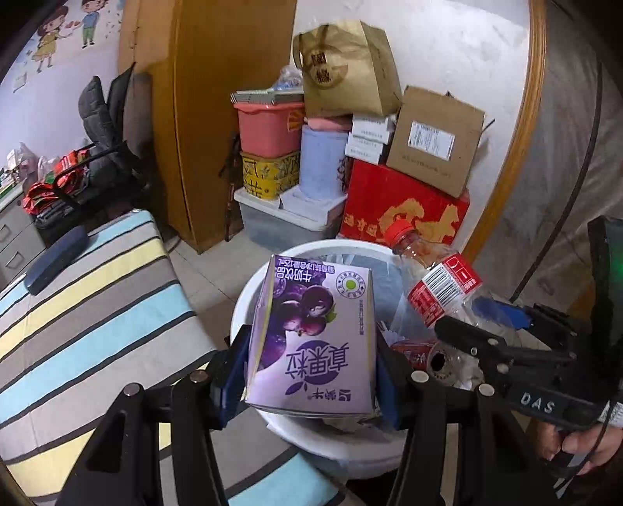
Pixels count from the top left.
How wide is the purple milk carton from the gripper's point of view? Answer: 4.9 cm
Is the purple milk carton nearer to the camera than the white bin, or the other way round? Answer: the purple milk carton
